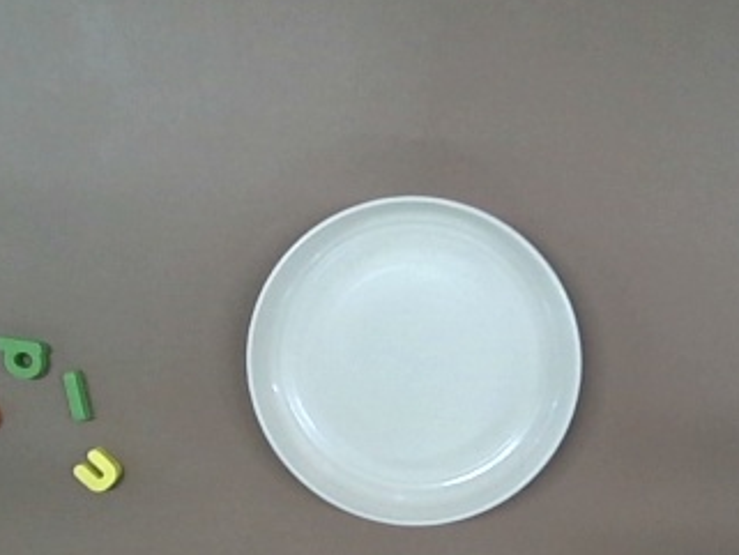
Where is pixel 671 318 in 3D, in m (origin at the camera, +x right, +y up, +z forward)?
(0.184, -0.025, 0.528)

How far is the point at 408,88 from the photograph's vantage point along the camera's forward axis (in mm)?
541

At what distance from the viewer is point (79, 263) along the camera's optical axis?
0.577m

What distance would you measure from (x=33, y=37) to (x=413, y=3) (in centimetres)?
22.8

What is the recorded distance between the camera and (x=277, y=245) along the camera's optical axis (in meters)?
0.559

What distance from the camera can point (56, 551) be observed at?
1.951 ft

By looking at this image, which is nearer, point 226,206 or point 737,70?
point 737,70

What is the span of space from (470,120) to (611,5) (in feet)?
0.340

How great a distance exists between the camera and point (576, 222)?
20.96 inches

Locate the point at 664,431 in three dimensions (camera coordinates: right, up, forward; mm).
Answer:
(183, -95, 532)

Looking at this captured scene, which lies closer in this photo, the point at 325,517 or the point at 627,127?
the point at 627,127

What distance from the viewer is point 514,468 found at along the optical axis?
1.750 ft

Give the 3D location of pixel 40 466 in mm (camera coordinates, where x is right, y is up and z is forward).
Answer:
(-213, -124, 592)

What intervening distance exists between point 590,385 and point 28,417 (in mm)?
359

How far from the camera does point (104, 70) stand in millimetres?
566

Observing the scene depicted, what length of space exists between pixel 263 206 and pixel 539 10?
20.0 centimetres

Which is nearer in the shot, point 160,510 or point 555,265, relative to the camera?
point 555,265

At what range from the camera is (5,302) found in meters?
0.586

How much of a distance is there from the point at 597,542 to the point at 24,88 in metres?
0.450

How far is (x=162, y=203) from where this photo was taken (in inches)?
22.34

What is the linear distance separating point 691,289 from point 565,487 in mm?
146
